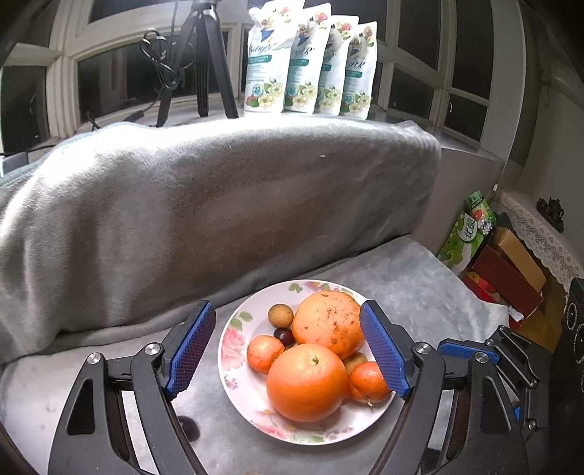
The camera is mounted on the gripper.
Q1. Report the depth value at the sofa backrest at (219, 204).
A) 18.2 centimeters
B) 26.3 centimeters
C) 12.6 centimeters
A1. A) 18.2 centimeters

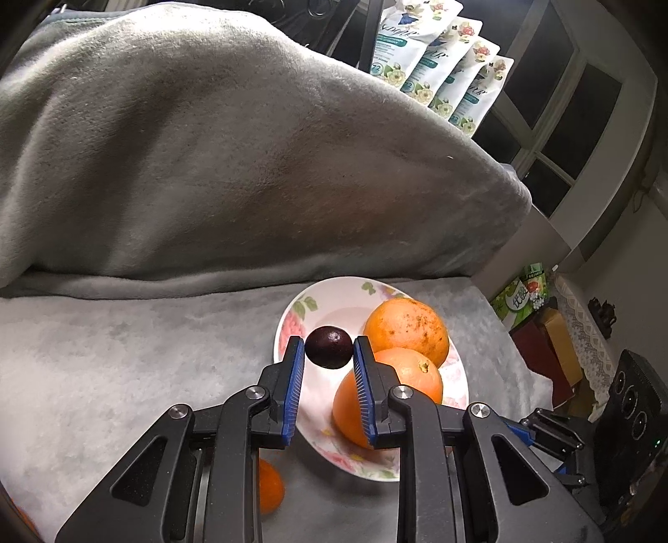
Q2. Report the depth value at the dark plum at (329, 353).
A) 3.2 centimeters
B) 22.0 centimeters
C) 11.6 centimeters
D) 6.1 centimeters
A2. C) 11.6 centimeters

